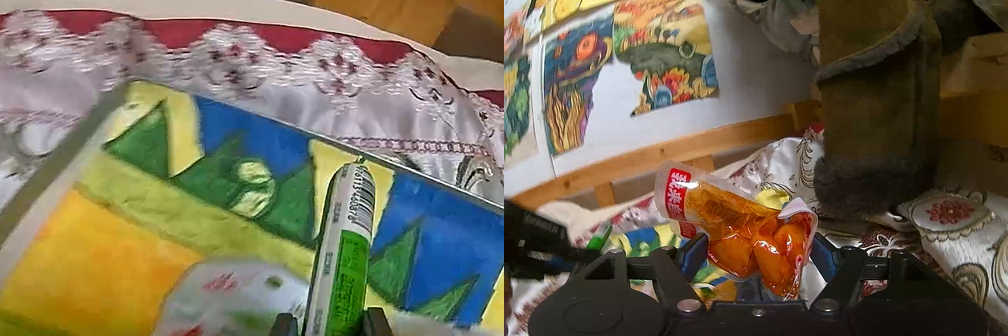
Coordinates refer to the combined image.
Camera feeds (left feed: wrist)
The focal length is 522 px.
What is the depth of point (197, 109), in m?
0.306
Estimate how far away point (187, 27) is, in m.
0.302
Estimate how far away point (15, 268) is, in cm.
21.6
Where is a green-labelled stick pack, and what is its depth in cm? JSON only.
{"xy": [341, 288], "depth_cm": 15.0}
